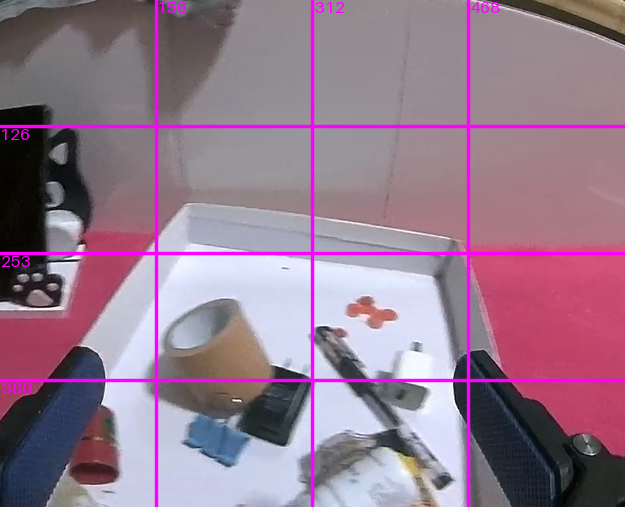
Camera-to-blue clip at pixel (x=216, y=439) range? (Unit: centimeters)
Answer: 22
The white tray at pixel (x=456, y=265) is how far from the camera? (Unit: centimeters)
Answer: 36
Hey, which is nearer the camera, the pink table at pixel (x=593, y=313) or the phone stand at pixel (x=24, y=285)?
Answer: phone stand
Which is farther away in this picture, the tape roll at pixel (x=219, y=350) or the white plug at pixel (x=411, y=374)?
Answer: white plug
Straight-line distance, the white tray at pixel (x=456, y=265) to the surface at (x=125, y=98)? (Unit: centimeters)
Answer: 32
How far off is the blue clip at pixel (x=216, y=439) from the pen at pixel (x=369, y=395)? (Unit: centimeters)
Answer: 10
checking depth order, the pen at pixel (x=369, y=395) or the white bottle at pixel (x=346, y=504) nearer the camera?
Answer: white bottle
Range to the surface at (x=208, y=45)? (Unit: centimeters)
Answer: 31
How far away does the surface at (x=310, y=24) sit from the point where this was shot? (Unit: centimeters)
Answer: 31
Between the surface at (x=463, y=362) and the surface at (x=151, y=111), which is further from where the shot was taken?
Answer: surface at (x=151, y=111)
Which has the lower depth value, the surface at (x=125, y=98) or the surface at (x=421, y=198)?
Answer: surface at (x=125, y=98)
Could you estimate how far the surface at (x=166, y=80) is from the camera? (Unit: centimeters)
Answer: 32
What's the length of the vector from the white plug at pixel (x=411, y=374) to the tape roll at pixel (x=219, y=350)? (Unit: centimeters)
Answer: 12
